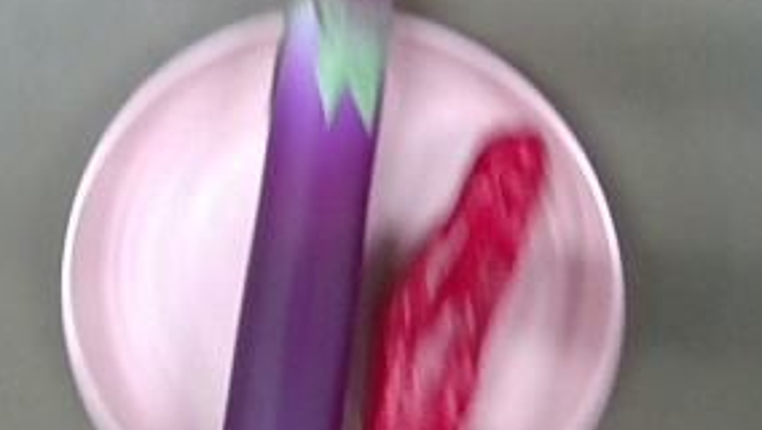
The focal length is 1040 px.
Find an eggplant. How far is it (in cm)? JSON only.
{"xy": [296, 326], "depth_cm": 34.0}
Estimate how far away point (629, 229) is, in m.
0.38
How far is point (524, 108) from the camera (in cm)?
36.1
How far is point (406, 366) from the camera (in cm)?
35.6
